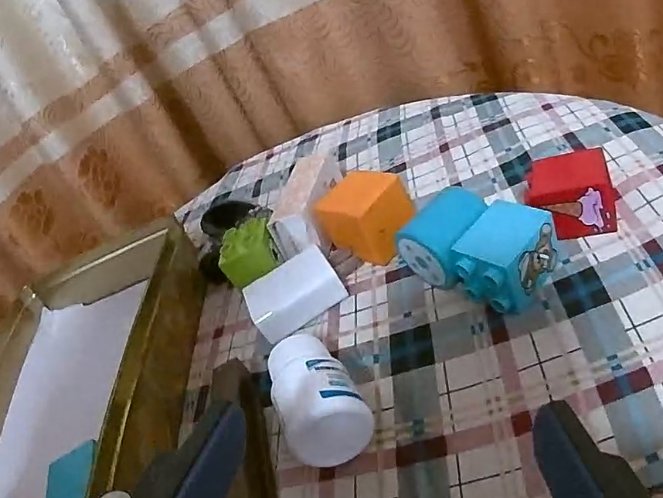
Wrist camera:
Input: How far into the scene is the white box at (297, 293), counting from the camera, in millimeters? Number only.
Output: 250
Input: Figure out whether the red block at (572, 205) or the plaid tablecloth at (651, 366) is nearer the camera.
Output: plaid tablecloth
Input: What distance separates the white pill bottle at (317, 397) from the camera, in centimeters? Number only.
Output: 17.3
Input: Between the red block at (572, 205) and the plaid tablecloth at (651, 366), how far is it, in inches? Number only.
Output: 3.5
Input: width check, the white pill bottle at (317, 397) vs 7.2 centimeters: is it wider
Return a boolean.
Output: False
